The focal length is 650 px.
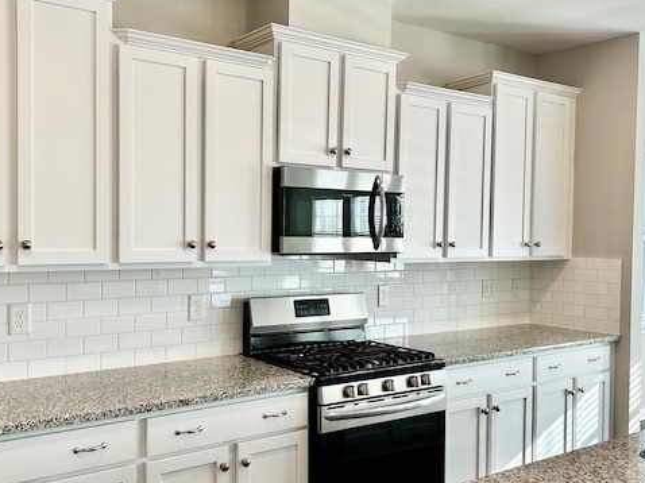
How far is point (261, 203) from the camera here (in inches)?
115

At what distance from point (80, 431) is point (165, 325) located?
865 mm

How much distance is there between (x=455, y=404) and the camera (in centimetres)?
336

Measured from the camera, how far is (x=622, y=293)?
4136 mm

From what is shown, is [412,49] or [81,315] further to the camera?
[412,49]

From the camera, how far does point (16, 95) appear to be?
2.26 metres

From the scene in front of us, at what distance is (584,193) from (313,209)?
7.17 feet

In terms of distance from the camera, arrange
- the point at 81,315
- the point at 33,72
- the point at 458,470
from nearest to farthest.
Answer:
1. the point at 33,72
2. the point at 81,315
3. the point at 458,470

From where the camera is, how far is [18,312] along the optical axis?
256cm

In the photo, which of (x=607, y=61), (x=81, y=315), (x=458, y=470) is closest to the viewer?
(x=81, y=315)

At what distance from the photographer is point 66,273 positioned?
2697mm

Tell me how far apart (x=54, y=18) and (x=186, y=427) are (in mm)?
1579

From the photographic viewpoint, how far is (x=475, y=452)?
11.4 ft

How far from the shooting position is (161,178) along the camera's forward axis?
2.62 m

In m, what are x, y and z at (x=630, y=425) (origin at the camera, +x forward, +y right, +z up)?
(4.16, 1.91, -1.14)

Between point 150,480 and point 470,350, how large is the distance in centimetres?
189

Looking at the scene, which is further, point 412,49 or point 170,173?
point 412,49

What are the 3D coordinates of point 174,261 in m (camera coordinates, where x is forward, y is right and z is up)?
(2.67, -0.61, -0.08)

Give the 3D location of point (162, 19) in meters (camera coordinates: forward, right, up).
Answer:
(2.96, -0.73, 1.02)

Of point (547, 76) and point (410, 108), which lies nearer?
point (410, 108)

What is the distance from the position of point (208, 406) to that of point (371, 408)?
0.76 meters

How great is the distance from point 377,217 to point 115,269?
1.31 meters

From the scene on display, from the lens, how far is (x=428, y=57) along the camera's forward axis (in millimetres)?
4038
